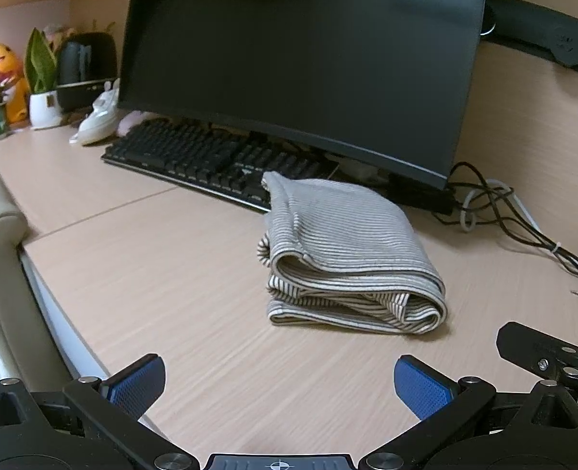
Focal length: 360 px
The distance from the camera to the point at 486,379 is 249 mm.
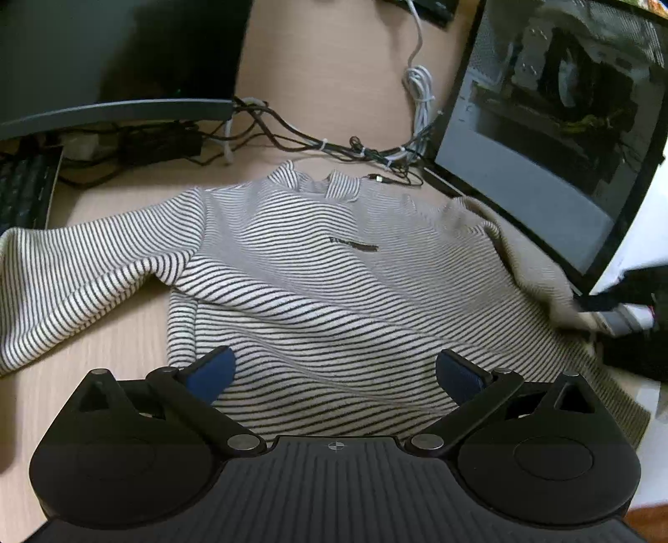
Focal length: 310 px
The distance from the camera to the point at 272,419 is 125 mm.
